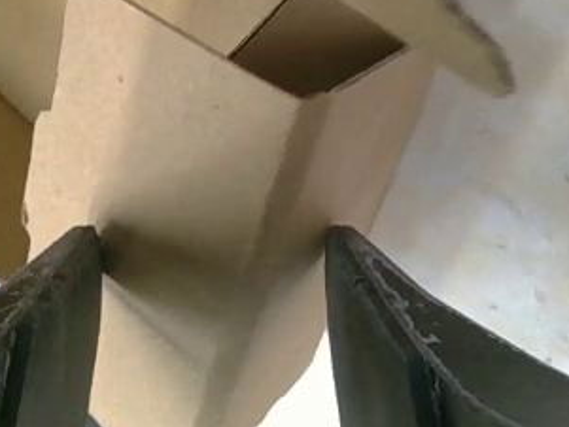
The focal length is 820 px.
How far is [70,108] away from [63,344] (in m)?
0.049

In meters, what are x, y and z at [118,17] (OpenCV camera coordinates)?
(-0.028, -0.032, 0.132)

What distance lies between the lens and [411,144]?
19.3cm

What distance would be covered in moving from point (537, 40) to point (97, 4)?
9.2 cm

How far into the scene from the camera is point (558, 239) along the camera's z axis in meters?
0.179

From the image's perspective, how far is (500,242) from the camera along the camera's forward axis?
0.187 m

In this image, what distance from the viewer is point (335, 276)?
0.456 ft

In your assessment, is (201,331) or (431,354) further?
(201,331)

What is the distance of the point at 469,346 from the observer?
3.75 inches

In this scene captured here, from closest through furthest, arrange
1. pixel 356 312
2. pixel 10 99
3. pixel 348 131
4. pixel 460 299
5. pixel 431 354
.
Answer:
pixel 431 354, pixel 356 312, pixel 348 131, pixel 460 299, pixel 10 99

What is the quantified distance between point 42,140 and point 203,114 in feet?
0.125

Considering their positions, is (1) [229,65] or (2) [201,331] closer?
(1) [229,65]

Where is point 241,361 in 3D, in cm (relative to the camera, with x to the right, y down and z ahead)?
(-0.8, 2.5, 14.5)

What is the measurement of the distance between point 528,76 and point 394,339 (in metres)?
0.096

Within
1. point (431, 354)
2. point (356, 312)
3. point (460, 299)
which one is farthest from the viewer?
point (460, 299)

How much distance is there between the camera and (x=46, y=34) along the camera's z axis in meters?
0.241

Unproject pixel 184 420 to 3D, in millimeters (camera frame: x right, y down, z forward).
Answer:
(-18, 37, 152)

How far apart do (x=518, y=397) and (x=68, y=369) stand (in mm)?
64

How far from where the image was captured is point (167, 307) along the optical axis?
0.146 meters

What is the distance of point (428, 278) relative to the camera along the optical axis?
0.656ft

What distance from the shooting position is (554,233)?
0.179 meters

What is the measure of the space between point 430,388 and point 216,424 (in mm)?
77
